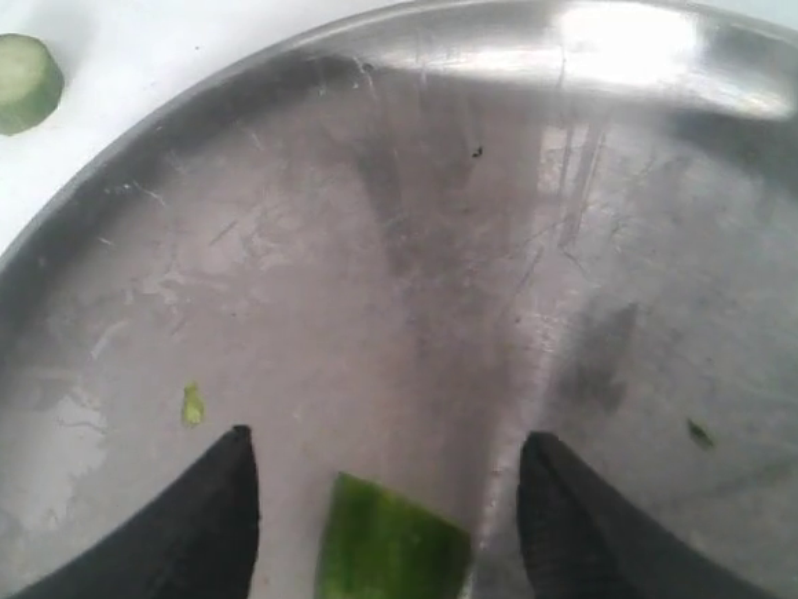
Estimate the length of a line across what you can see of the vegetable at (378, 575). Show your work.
Real span ≈ 2.9 cm
Endpoints: (318, 561), (460, 595)
Apparent span = √((460 - 318)² + (595 - 561)²) = 146 px
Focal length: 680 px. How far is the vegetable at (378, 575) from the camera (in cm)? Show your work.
Distance from the camera = focal length · real span / apparent span = 680 · 2.9 / 146 = 13.5 cm
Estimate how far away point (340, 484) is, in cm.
14.4
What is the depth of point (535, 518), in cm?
10.6
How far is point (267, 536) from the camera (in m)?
0.144
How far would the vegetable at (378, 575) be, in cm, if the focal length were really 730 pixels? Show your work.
Distance from the camera = focal length · real span / apparent span = 730 · 2.9 / 146 = 14.5 cm
